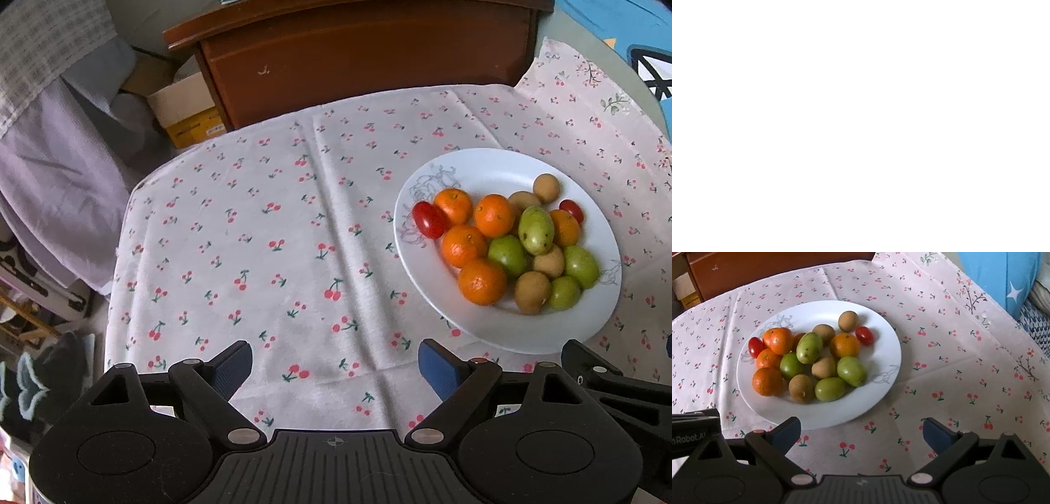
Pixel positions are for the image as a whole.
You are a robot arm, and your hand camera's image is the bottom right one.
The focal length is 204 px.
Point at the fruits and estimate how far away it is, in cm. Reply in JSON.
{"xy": [809, 349], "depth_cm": 19.4}
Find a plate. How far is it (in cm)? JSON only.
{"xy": [886, 354], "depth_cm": 23.3}
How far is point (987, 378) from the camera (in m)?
0.222
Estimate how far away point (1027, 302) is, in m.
0.254
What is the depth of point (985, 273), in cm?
19.1
